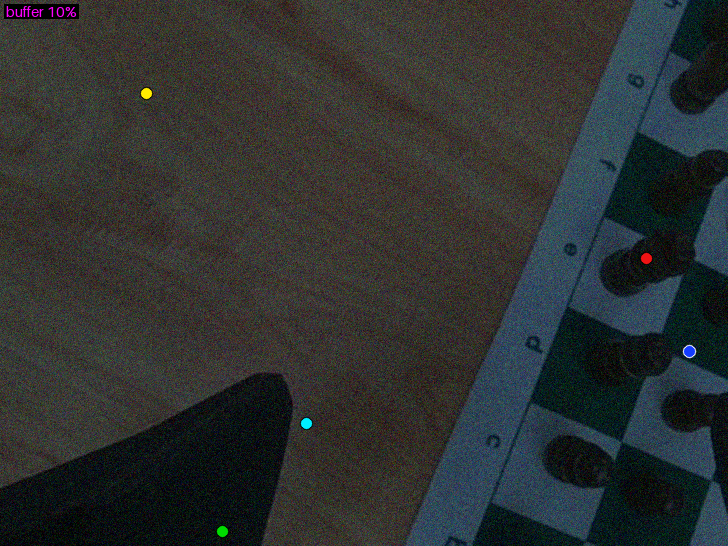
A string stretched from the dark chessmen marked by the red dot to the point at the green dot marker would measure one hundred fifty-eight millimetres.
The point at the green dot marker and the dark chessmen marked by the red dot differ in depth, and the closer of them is the point at the green dot marker.
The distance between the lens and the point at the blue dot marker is two hundred fifty-seven millimetres.
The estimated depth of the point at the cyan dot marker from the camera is two hundred fifty-four millimetres.
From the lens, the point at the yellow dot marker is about two hundred seventy-four millimetres away.
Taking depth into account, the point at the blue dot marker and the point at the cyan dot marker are one hundred forty millimetres apart.
